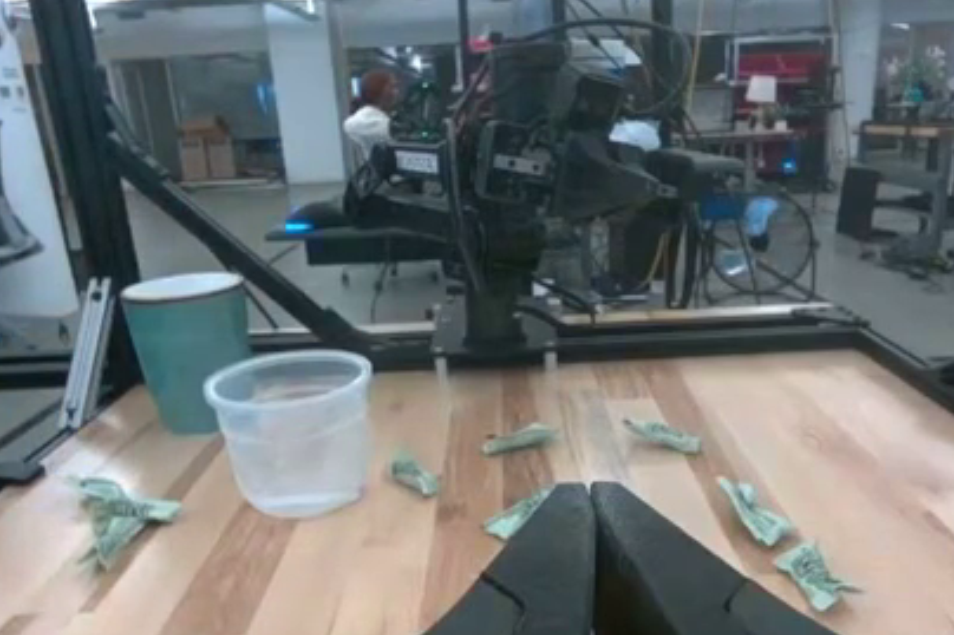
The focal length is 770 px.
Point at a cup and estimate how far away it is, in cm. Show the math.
Pixel: (185, 308)
Endpoints: (179, 275), (202, 434)
Apparent size = √((202 − 179)² + (434 − 275)²) = 161 px
Actual size ≈ 13.2 cm
Distance = focal length × actual size / apparent size = 770 × 13.2 / 161 = 63.1 cm
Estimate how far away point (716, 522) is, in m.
0.468
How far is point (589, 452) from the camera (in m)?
0.570
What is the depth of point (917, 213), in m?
3.918
